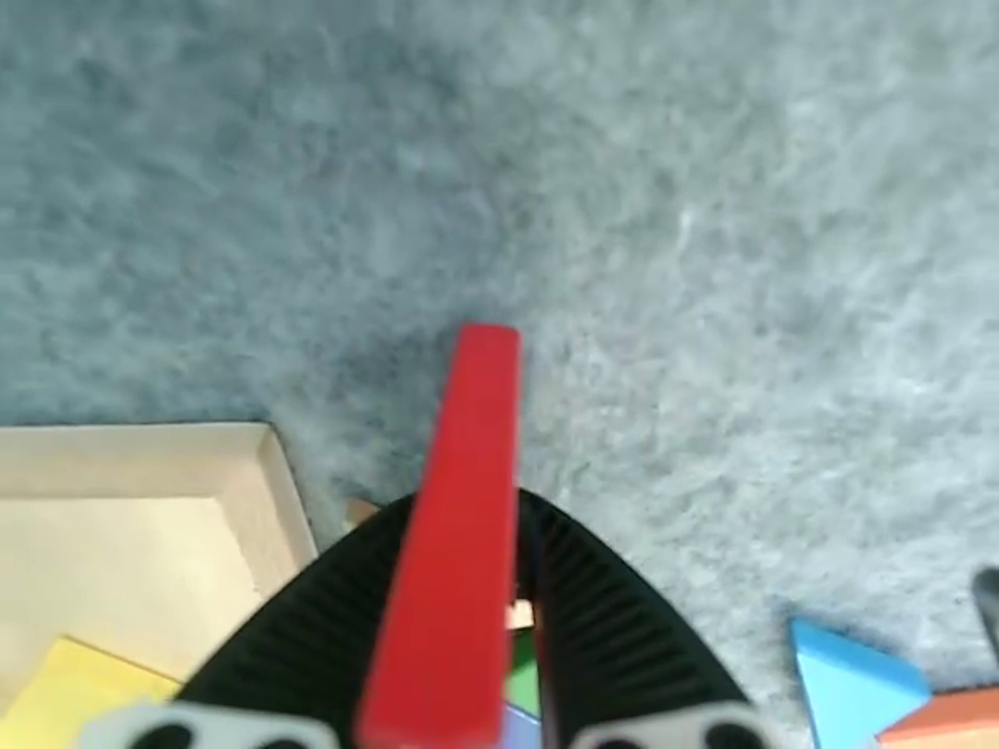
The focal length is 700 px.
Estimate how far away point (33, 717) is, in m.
0.168
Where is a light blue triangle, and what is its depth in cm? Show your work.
Position in the image: (851, 673)
Opposite edges: (803, 690), (911, 663)
Span in pixels = √((911 − 803)² + (690 − 663)²) = 111 px
True span ≈ 2.4 cm
Depth = focal length × true span ÷ span in pixels = 700 × 2.4 ÷ 111 = 15.1 cm
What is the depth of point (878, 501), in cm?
12.7
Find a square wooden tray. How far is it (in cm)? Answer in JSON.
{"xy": [158, 445], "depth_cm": 11.8}
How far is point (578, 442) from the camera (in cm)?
12.2
